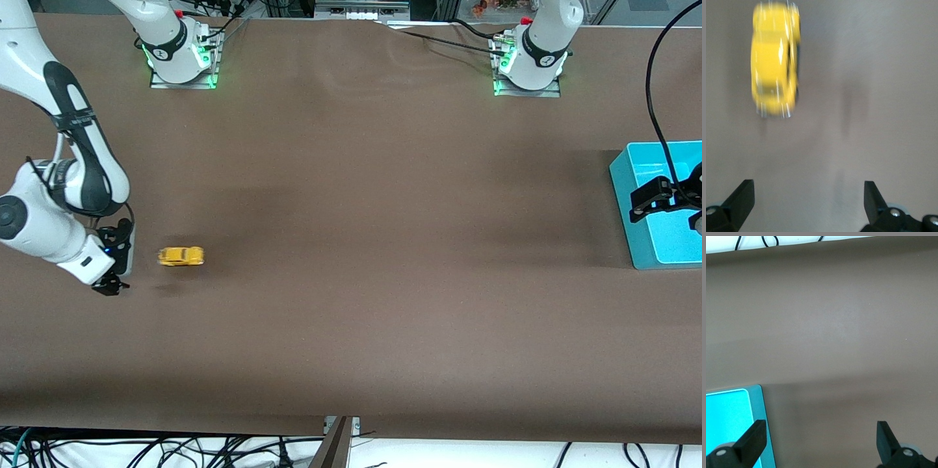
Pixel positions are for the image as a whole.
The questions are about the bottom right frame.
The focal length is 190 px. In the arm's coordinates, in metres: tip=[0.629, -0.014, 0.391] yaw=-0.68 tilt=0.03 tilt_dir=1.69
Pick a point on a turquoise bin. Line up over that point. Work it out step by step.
Turquoise bin: at (756, 401)
Where the gripper would land: (833, 365)
Gap right in the picture ≈ -0.209 m
Gap up in the picture ≈ -0.082 m
Picture right, in the arm's axes = (cos(yaw), sin(yaw)) = (cos(-0.68), sin(-0.68)) = (0.778, -0.629)
Picture up, in the arm's axes = (-sin(yaw), cos(yaw)) = (0.629, 0.778)
Move = gap right × picture right + gap up × picture up = -0.209 × (0.778, -0.629) + (-0.082) × (0.629, 0.778) = (-0.214, 0.068) m
New position = tip + move = (0.629, -0.014) + (-0.214, 0.068) = (0.415, 0.054) m
Distance to move = √((-0.214)² + 0.068²) = 0.225 m
Already lined up (within 0.02 m)? 0.225 ≥ 0.02, so no
